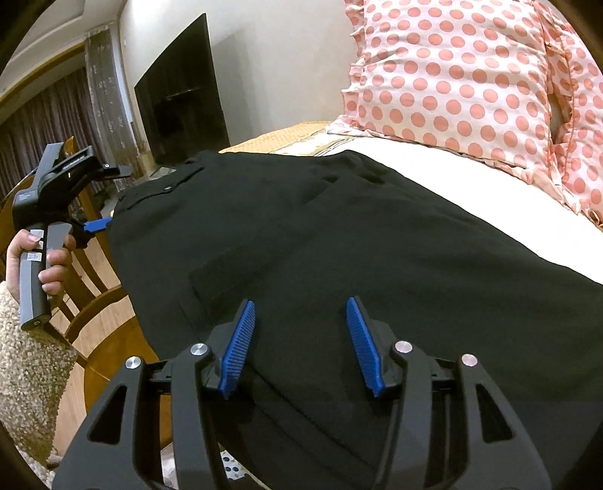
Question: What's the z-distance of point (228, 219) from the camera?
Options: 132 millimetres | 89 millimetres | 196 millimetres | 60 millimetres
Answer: 196 millimetres

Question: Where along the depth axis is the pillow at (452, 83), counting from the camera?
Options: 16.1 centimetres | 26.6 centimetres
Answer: 26.6 centimetres

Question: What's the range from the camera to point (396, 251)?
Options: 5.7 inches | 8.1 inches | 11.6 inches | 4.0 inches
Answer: 5.7 inches

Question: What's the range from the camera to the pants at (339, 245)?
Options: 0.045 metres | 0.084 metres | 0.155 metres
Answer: 0.155 metres

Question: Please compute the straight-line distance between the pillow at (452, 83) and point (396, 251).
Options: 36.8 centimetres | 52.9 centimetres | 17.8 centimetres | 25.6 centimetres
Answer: 36.8 centimetres

